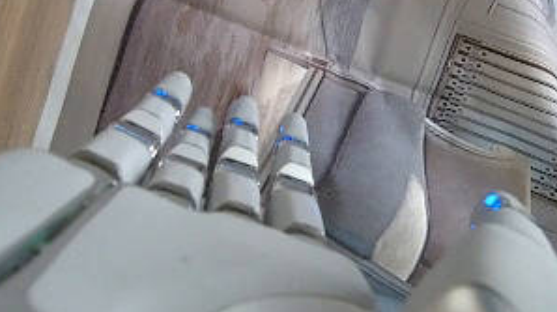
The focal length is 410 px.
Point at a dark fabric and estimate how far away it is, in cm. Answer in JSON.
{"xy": [378, 161], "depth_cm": 47.1}
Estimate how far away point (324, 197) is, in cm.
45.3
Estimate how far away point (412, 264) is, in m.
0.480
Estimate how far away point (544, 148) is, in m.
0.484
